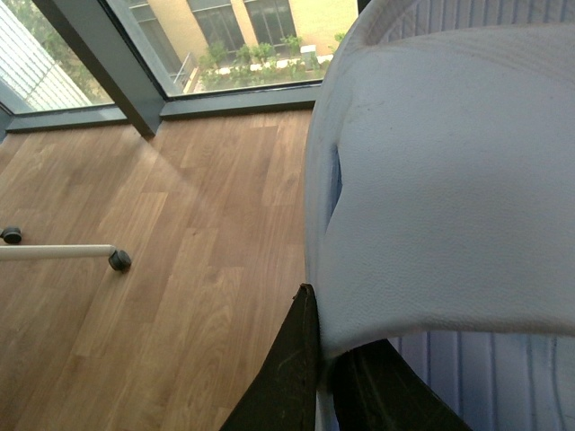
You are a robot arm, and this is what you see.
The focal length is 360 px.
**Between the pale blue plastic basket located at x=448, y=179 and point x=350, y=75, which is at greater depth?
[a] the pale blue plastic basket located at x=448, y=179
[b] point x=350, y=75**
b

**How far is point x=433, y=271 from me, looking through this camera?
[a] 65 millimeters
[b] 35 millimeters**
a

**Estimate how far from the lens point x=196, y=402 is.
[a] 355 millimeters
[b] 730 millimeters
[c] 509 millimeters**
b

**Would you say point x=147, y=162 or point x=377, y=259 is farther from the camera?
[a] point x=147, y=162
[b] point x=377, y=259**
a

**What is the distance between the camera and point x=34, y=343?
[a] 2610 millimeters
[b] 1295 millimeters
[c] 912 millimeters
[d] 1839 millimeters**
c

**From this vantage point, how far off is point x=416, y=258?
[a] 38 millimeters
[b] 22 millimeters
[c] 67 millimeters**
c

